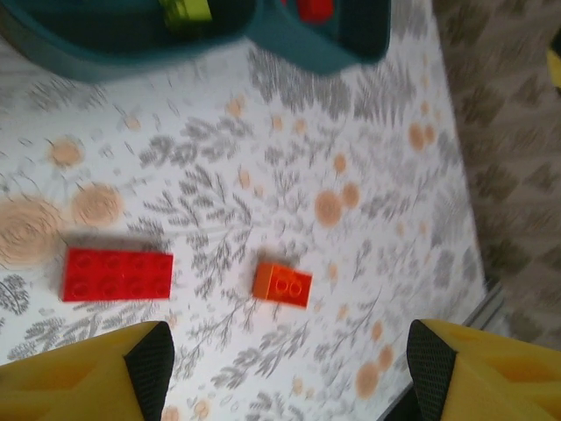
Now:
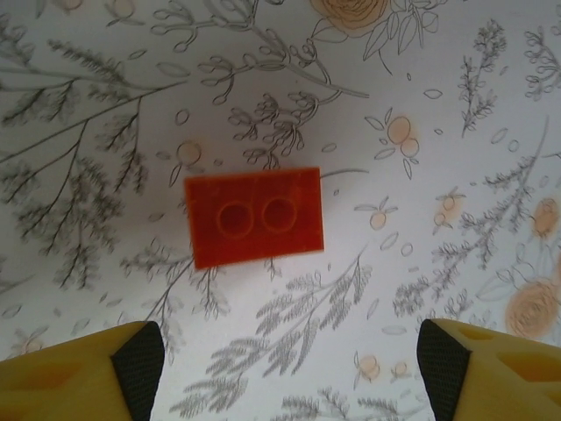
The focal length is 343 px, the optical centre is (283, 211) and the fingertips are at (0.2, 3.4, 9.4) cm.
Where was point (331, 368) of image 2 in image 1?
[282, 381]
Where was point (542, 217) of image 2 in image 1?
[375, 329]
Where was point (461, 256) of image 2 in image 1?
[343, 338]
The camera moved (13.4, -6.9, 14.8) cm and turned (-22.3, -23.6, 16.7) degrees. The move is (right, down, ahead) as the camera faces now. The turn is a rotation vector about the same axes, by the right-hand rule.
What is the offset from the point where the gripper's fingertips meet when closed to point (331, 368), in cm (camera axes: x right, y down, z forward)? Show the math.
Same point in image 1: (282, 381)
Lens distortion: small
Corrected for the turn = (282, 381) rotated by (22.3, 23.6, -16.7) degrees = (455, 217)
Shift in y = 217 - 368 = -151 px
Pixels from centre = 217 - 211 = 6 px
Depth = (focal length * move down - pixels from centre * move ahead) / shift = (343 * (-6.9) - 6 * 14.8) / (-151) = (-2366.7 - 88.8) / (-151) = -2455.5 / (-151) = 16.3 cm
Right of the camera = (x - centre x) * depth / focal length = (331 - 283) * 16.3 / 343 = 2.3 cm
Down from the camera = (y - centre y) * depth / focal length = (368 - 211) * 16.3 / 343 = 7.5 cm
From the fingertips = (right, down, depth) - fingertips = (2.3, 7.5, 16.3) - (0.2, 3.4, 9.4) = (2.1, 4.1, 6.9) cm
Would the fingertips close on that exact spot? no
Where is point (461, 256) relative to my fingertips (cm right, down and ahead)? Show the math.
Same point in image 1: (343, 338)
Lens distortion: small
Corrected for the turn = (343, 338) rotated by (22.3, 23.6, -16.7) degrees = (522, 161)
Shift in y = 161 - 256 = -95 px
Pixels from centre = 161 - 211 = -50 px
Depth = (focal length * move down - pixels from centre * move ahead) / shift = (343 * (-6.9) - (-50) * 14.8) / (-95) = (-2366.7 - (-740)) / (-95) = -1626.7 / (-95) = 17.1 cm
Right of the camera = (x - centre x) * depth / focal length = (461 - 283) * 17.1 / 343 = 8.9 cm
Down from the camera = (y - centre y) * depth / focal length = (256 - 211) * 17.1 / 343 = 2.2 cm
From the fingertips = (right, down, depth) - fingertips = (8.9, 2.2, 17.1) - (0.2, 3.4, 9.4) = (8.7, -1.2, 7.7) cm
Would the fingertips close on that exact spot? no
